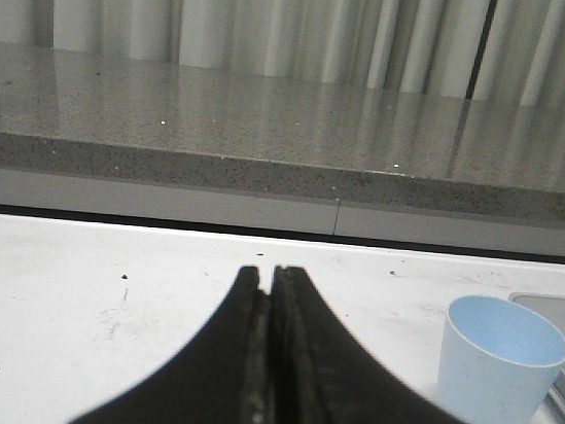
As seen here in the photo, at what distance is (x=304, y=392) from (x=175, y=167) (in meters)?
0.513

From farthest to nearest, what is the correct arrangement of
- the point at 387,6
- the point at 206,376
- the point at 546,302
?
the point at 387,6, the point at 546,302, the point at 206,376

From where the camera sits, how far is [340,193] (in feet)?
1.932

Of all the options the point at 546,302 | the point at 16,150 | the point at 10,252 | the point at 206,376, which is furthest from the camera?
the point at 16,150

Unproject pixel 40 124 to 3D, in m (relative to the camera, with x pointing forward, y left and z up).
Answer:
(0.584, 0.281, 0.103)

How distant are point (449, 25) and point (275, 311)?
117.5 centimetres

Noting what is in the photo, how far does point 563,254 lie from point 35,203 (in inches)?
25.09

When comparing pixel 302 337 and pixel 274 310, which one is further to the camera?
pixel 274 310

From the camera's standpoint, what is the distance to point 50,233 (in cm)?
54.8

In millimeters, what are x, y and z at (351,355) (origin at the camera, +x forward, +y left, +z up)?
(83, -11, -23)

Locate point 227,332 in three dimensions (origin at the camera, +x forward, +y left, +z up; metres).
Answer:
(0.090, 0.010, -0.021)

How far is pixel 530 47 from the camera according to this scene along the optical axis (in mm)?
1153

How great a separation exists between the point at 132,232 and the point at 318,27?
29.60 inches

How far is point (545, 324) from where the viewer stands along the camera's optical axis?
356mm

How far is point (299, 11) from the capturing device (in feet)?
3.681

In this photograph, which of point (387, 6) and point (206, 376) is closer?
point (206, 376)

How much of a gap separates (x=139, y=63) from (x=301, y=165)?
0.650 m

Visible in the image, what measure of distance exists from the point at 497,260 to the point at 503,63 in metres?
0.728

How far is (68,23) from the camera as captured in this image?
3.505 ft

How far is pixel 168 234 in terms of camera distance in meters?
0.580

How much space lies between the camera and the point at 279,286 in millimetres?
115

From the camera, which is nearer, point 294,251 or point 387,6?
point 294,251

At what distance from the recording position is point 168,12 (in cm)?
109.8
